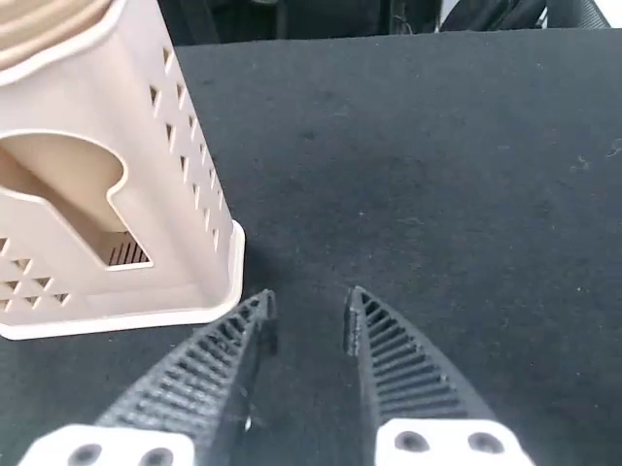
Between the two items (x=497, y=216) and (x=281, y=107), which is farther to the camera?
(x=281, y=107)

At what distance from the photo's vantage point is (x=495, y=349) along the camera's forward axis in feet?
0.676

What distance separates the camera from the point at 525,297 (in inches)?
8.60

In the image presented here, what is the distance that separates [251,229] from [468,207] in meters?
0.127

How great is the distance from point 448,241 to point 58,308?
0.202m

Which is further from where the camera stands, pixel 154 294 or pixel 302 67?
pixel 302 67

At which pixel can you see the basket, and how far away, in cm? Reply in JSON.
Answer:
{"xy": [108, 194], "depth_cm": 15.9}

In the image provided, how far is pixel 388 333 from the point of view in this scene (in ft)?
0.357

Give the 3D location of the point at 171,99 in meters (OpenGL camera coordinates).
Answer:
(-0.051, 0.048, -0.168)

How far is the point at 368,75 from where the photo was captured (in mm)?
334

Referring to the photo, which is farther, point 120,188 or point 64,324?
point 64,324

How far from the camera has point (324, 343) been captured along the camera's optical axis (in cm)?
21.6

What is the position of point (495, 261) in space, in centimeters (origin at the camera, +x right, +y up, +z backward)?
(9.9, -1.9, -23.2)

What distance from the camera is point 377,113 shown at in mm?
310

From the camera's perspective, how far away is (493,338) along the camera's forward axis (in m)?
0.209

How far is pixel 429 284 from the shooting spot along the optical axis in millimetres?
228
